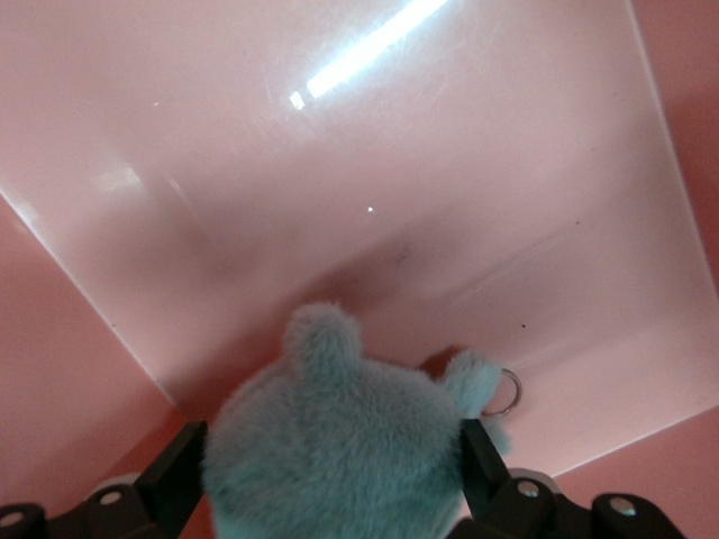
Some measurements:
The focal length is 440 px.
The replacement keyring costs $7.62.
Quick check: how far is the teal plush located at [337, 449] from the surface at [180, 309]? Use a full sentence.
In the real scene, the teal plush located at [337, 449] and the surface at [180, 309] are separated by 0.084 metres, point to point.
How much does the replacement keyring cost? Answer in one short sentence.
The replacement keyring costs $7.62.
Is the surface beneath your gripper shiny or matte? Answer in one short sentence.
The surface is shiny and reflects a bright light.
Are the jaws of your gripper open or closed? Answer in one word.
Open
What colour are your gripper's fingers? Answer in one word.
Black
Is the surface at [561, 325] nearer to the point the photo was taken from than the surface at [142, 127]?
no
